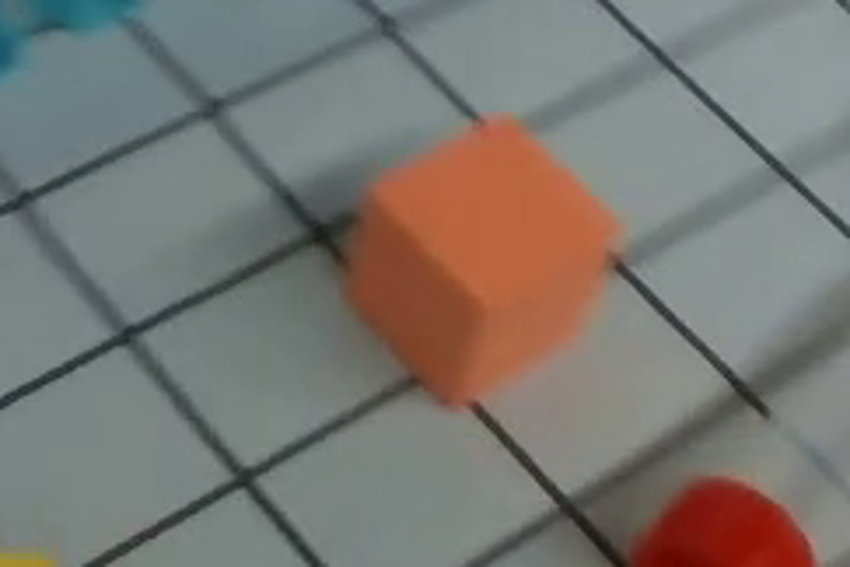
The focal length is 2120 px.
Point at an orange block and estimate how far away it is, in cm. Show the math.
Location: (484, 243)
Edge pixels: (390, 344), (566, 168)
Size in pixels = √((566 − 390)² + (344 − 168)²) = 249 px
Actual size ≈ 4.8 cm
Depth = focal length × actual size ÷ size in pixels = 2120 × 4.8 ÷ 249 = 40.9 cm
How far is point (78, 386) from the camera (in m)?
0.42
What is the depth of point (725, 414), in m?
0.42
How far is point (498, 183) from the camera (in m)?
0.41
